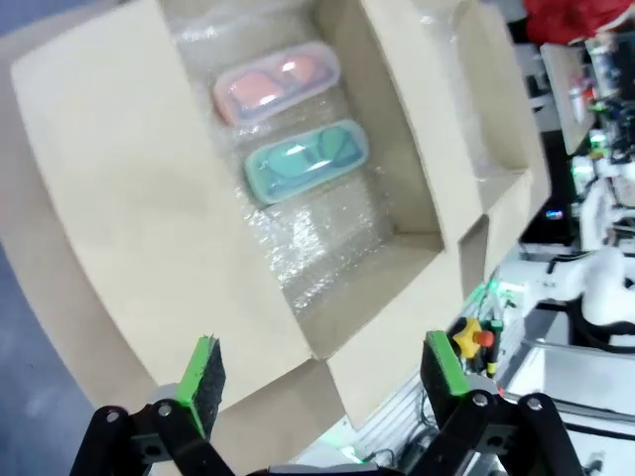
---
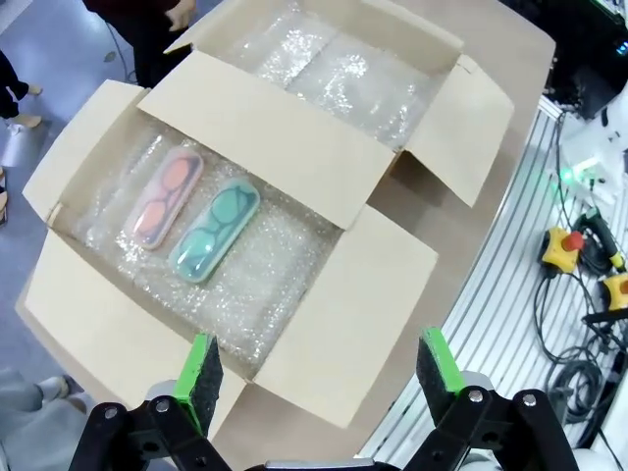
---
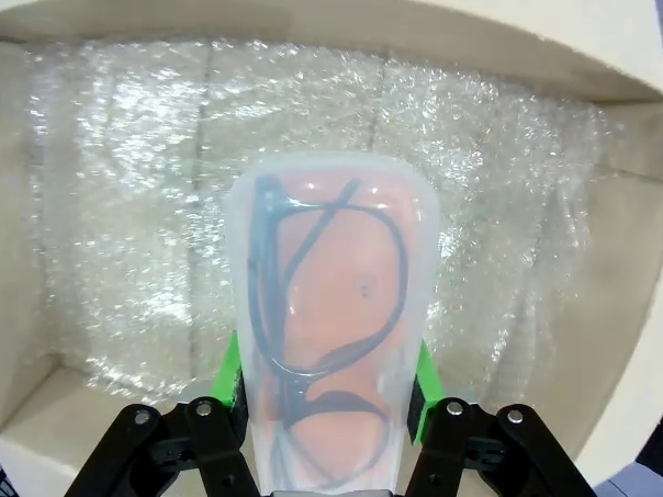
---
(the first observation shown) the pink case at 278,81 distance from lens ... 38.3 centimetres.
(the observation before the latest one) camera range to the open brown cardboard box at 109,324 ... 38.3 centimetres.
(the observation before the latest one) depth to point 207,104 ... 45.5 centimetres.
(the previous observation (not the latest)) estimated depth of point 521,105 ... 59.9 centimetres.
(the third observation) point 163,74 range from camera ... 19.7 centimetres.
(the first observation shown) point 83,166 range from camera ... 22.1 centimetres.
